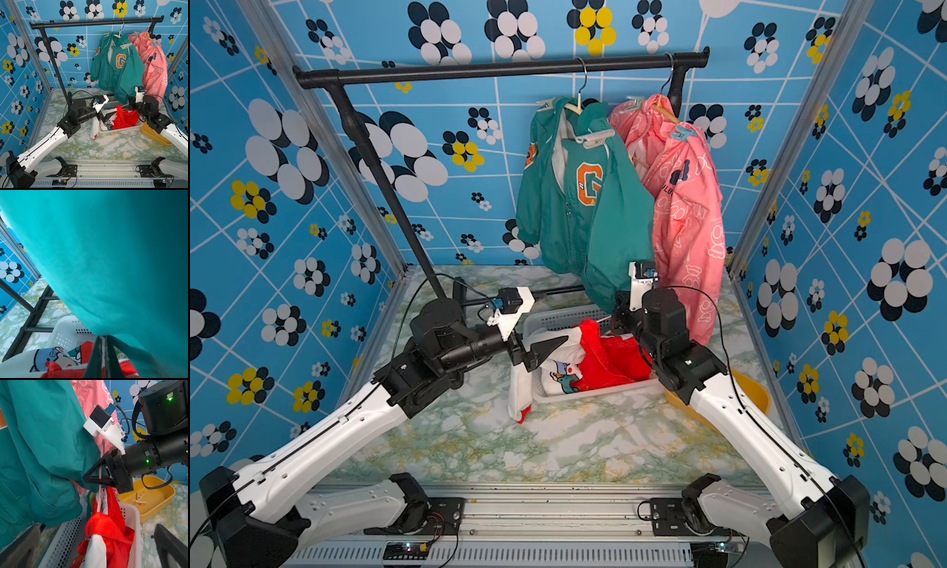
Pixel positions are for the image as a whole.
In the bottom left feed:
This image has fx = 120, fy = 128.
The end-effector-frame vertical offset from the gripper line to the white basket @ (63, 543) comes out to 32.6cm down.
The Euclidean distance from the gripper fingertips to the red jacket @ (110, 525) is 13.4cm.
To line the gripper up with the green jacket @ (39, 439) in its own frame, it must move 2.9cm up.
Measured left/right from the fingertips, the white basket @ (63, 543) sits 10.9cm to the left.
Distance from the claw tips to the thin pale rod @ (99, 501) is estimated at 18.2cm.
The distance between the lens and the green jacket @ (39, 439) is 22.2cm.
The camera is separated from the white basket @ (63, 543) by 40.7cm.
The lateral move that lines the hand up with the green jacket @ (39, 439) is 10.4cm to the left.
